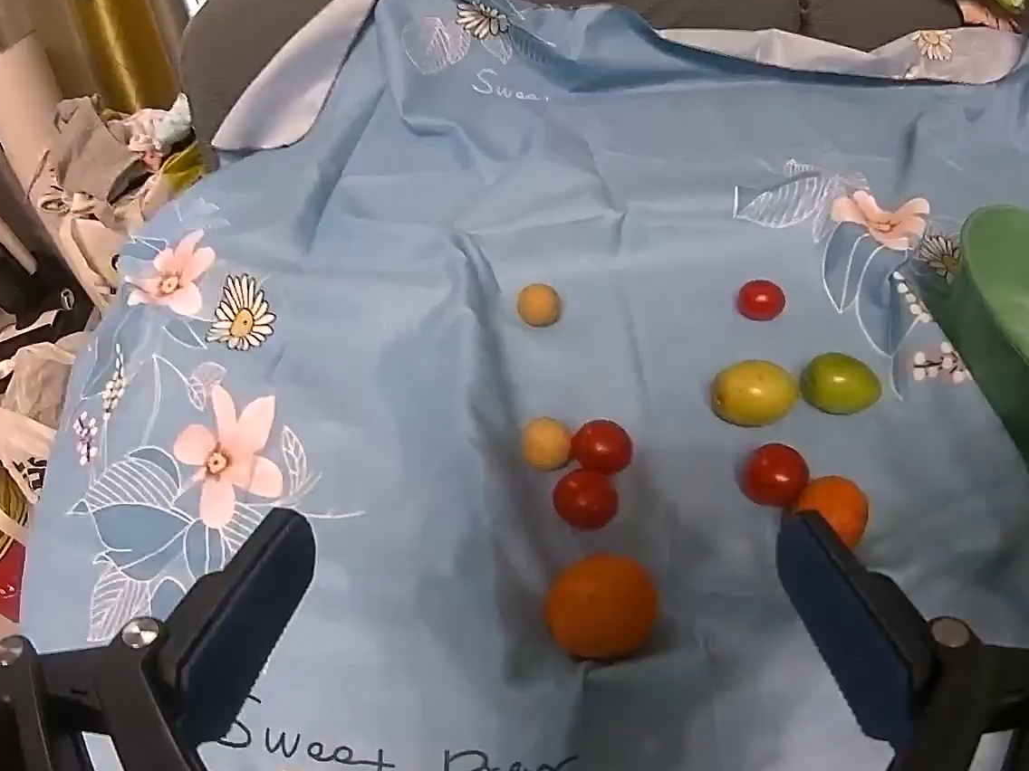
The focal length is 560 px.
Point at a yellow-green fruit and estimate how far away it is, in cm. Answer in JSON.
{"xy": [754, 390], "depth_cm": 26.8}
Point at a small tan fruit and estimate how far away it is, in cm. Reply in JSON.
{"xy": [545, 444], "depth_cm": 26.3}
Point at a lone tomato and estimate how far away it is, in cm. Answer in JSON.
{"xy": [761, 299], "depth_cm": 32.3}
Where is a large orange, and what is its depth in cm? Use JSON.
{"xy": [601, 606], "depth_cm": 19.5}
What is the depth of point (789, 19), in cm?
54.9
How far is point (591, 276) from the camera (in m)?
0.36
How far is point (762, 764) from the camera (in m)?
0.16
